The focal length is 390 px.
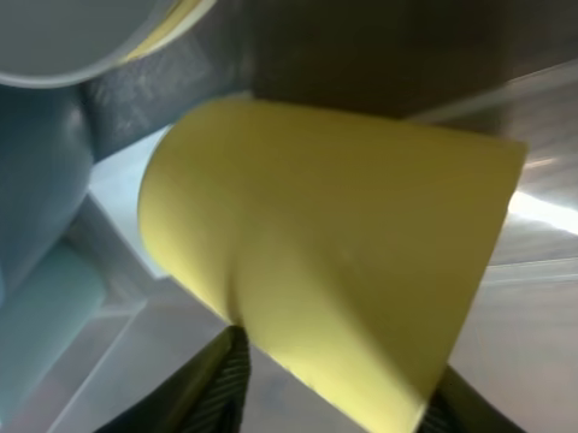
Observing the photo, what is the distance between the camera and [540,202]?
0.395 ft

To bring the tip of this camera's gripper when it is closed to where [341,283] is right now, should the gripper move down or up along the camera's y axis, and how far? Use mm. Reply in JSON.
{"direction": "up", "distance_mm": 22}

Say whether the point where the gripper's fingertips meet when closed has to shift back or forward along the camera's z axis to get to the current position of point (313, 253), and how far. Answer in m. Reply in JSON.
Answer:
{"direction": "back", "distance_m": 0.020}

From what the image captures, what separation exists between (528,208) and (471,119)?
0.04 metres

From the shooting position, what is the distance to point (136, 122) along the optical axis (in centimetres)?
17.1

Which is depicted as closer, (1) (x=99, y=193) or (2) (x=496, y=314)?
(2) (x=496, y=314)

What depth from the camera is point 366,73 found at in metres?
0.12

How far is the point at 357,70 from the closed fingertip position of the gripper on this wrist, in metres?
0.09

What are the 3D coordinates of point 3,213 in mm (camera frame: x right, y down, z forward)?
(-91, -1, 130)

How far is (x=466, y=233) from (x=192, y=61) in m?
0.12

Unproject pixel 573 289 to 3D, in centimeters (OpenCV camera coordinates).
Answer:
(10.3, 2.6, 13.3)

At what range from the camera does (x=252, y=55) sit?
13.2 centimetres

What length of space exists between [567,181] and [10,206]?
176 mm

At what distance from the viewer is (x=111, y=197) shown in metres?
0.21

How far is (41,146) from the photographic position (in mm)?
140

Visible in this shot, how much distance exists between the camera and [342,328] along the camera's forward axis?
7.0cm

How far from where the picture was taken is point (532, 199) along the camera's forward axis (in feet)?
0.40

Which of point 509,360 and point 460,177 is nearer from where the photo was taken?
point 460,177

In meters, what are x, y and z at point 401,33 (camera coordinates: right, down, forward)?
(0.032, -0.052, 0.109)

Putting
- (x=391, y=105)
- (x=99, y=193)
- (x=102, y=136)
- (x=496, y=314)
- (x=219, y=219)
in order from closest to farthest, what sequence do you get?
(x=219, y=219) < (x=391, y=105) < (x=496, y=314) < (x=102, y=136) < (x=99, y=193)

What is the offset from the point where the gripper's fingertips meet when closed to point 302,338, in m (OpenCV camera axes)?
(-0.004, -0.010, -0.017)

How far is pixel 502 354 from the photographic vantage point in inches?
6.59

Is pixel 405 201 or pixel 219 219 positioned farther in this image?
pixel 219 219

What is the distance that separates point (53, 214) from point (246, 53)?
99 mm

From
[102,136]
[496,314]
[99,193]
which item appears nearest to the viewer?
[496,314]

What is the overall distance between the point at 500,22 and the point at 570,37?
0.02 meters

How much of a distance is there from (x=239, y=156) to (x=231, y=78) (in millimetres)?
59
